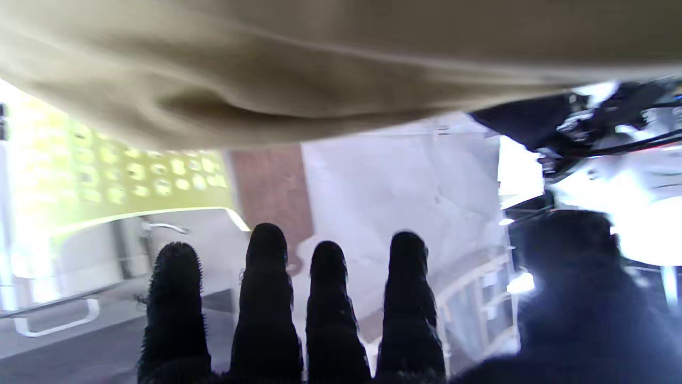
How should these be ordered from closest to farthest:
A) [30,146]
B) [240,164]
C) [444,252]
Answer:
[30,146] < [240,164] < [444,252]

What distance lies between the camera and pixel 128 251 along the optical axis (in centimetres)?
45.9

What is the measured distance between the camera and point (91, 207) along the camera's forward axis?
0.796 ft

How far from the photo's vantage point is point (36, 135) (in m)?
0.248

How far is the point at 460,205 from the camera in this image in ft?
3.534

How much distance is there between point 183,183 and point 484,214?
3.893ft

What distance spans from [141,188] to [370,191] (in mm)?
593

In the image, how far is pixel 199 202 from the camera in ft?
0.961

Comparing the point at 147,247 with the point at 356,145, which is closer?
the point at 147,247

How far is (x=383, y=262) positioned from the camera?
2.606 feet

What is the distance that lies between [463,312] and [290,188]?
2.706 ft

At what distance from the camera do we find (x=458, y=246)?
3.458 feet

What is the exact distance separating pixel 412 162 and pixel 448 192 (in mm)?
222

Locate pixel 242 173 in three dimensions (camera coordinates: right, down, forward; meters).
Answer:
(-0.179, -0.044, 0.574)

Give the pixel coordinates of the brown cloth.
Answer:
[319,69]

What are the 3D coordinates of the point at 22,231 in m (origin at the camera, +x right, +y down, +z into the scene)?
(-0.279, 0.033, 0.256)

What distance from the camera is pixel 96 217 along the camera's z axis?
9.48 inches

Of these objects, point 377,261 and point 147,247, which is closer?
point 147,247
